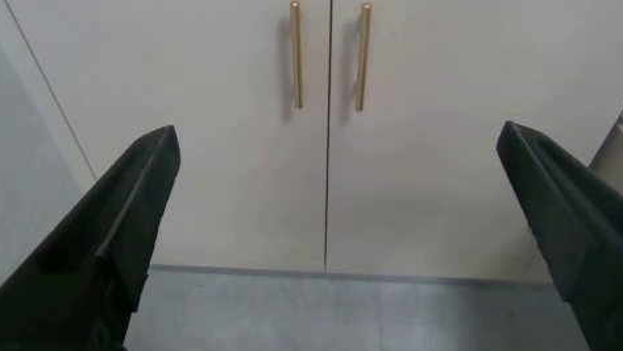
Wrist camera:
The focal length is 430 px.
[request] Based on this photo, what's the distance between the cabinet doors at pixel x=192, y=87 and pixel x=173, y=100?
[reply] 1.7 inches
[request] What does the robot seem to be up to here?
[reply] It seems to be facing a closed cabinet, perhaps to open it.
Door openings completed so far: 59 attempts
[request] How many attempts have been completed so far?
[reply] 59 attempts
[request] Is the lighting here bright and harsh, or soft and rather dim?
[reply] Soft and rather dim
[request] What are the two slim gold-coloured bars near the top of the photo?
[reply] Cabinet door handles
